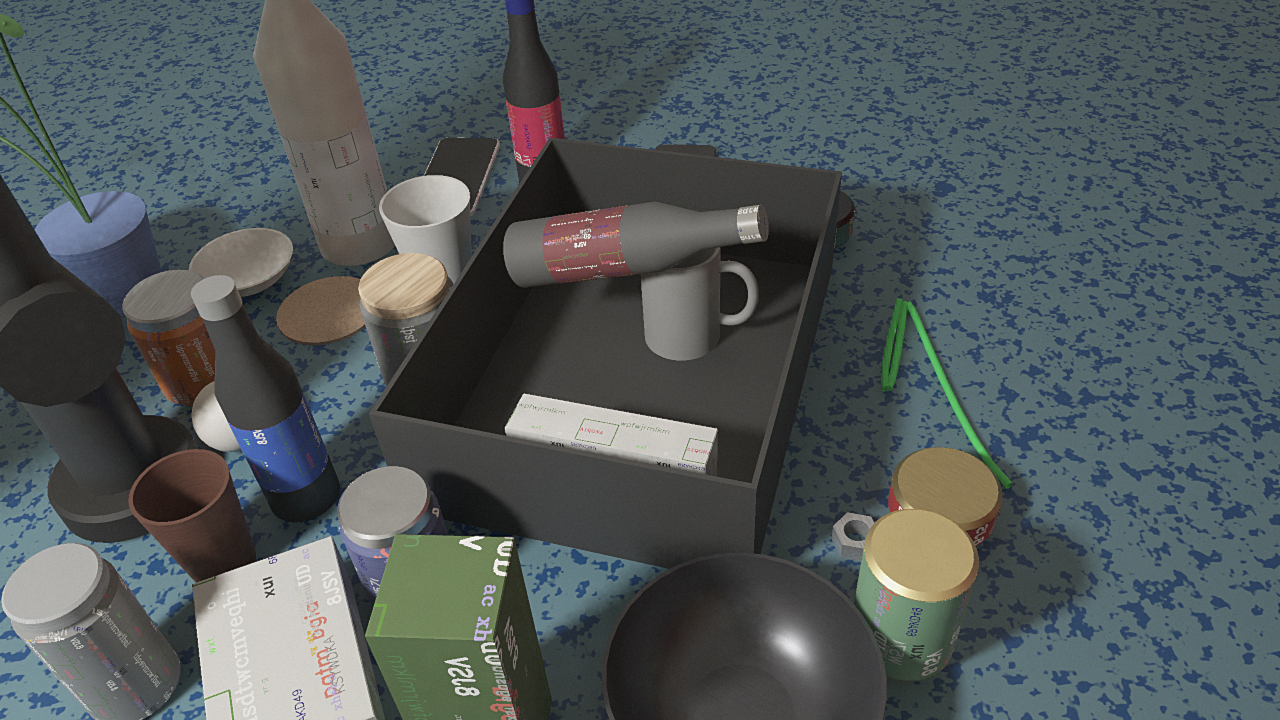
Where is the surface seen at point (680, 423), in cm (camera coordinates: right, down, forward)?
(3.1, 4.9, 78.0)

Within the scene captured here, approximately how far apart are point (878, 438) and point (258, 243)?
697 millimetres

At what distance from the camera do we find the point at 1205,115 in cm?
122.7

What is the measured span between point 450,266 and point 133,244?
1.029 ft

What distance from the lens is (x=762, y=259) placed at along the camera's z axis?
1.066 meters

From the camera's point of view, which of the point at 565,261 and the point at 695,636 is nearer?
the point at 695,636

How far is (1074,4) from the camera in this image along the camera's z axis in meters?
1.454

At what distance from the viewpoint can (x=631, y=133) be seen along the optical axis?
126.6 centimetres

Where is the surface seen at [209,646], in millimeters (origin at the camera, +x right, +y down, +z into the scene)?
(-301, 200, 706)

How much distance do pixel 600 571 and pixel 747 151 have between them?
0.617 metres

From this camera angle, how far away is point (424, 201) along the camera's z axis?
3.481ft

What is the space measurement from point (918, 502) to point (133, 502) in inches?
23.34

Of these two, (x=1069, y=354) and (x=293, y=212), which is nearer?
(x=1069, y=354)

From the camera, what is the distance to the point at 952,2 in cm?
147.9

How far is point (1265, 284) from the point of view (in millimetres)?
1002

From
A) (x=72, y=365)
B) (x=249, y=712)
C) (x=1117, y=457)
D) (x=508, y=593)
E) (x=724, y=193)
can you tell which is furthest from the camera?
(x=724, y=193)

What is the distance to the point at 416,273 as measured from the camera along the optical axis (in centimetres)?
89.8
